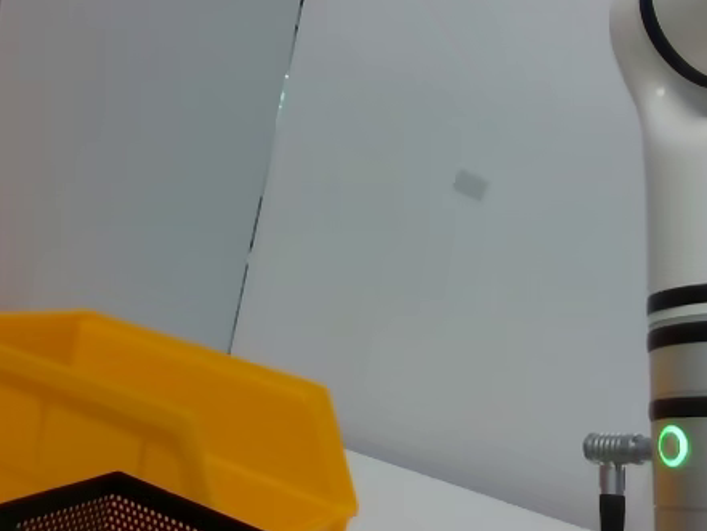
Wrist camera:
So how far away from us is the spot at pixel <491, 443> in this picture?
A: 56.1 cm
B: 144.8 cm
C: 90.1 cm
C
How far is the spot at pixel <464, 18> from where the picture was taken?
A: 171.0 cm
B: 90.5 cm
B
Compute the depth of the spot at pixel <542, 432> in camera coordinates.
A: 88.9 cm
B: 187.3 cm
A
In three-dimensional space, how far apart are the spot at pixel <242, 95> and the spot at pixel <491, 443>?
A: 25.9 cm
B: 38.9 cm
B
